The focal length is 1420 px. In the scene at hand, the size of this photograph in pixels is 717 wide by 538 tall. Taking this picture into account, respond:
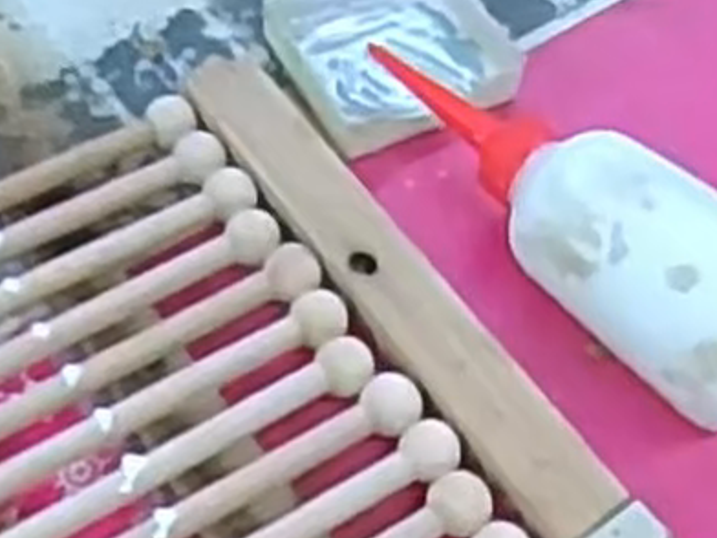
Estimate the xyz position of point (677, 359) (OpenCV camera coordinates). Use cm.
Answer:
(9.5, 2.7, 42.1)

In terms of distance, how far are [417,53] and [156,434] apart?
18.3 cm

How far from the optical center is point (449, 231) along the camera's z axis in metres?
0.496

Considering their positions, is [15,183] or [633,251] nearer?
[633,251]

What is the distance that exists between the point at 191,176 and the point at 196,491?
116 millimetres

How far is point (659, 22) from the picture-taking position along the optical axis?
1.820ft

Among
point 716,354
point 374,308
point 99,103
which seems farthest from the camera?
point 99,103

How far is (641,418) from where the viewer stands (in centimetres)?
46.2

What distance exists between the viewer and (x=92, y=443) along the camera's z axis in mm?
434

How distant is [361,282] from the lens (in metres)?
0.462

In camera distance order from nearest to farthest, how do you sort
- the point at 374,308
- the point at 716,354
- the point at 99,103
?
the point at 716,354 → the point at 374,308 → the point at 99,103

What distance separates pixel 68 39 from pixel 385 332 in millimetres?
176

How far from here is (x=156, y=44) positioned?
0.535 m

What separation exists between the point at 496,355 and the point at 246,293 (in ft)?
0.276

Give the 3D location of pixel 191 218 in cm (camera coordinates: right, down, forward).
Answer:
(-5.6, -1.7, 47.9)

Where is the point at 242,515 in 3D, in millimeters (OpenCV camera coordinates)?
(-35, 73, 428)

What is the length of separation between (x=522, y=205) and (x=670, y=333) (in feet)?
0.216

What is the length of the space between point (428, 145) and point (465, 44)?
51 mm

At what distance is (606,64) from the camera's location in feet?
1.771

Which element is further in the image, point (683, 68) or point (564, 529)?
point (683, 68)

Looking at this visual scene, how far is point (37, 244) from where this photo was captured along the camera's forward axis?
0.474 meters

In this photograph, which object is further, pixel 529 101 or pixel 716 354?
pixel 529 101

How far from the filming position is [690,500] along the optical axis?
45.1cm
